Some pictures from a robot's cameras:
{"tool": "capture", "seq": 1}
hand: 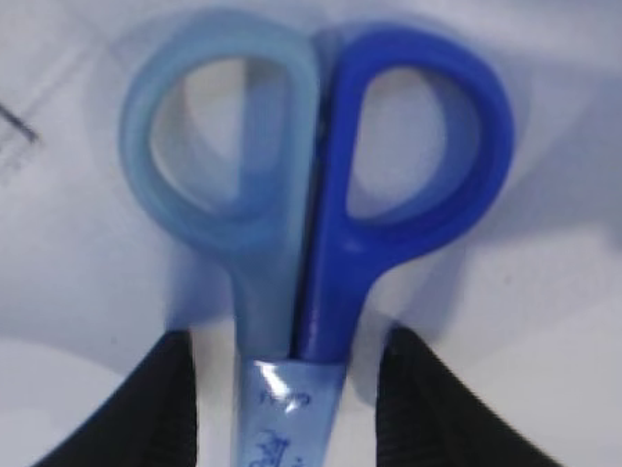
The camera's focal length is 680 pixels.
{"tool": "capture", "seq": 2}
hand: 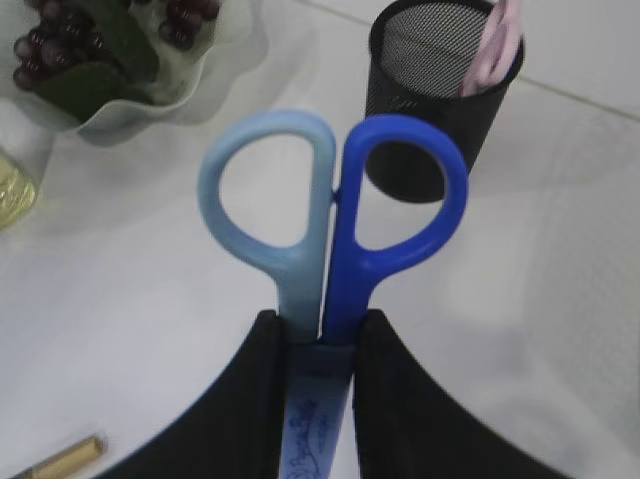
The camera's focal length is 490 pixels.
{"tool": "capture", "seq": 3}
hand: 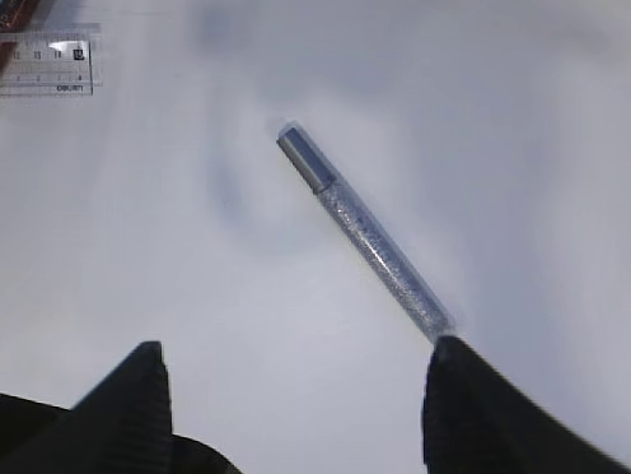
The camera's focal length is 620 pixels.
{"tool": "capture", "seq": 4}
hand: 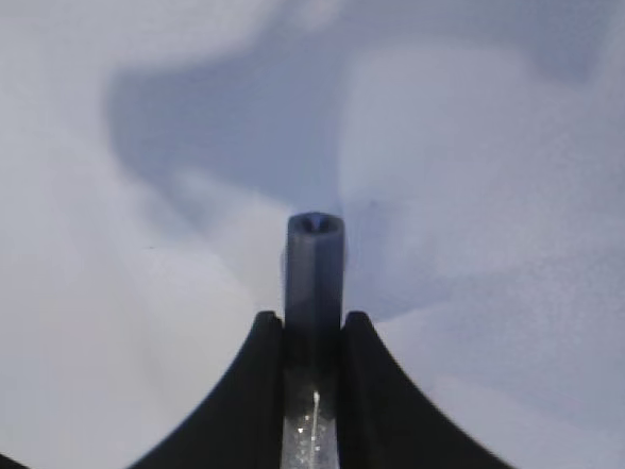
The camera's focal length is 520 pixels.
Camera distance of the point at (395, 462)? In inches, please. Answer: It's 2.6 inches away.
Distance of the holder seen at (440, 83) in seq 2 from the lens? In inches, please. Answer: 13.3 inches from the camera.
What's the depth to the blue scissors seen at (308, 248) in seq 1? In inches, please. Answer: Roughly 4.0 inches.
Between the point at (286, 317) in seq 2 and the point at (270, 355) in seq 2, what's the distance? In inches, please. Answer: Roughly 0.8 inches in a straight line.
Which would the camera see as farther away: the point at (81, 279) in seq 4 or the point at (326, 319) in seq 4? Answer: Farther: the point at (81, 279) in seq 4
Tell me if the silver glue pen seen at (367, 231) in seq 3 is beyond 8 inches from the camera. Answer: yes
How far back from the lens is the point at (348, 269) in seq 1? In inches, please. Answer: 4.1 inches or so.
